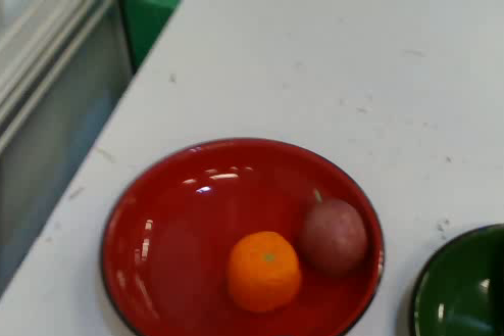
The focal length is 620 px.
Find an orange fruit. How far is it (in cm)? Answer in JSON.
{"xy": [262, 270], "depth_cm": 50.3}
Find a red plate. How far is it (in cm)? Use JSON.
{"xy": [163, 256], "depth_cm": 56.1}
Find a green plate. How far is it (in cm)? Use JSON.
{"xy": [453, 318], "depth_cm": 55.0}
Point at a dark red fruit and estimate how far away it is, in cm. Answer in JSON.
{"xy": [335, 238], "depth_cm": 52.8}
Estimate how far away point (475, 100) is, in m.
0.728
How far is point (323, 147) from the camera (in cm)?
66.6
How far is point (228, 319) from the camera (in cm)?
53.3
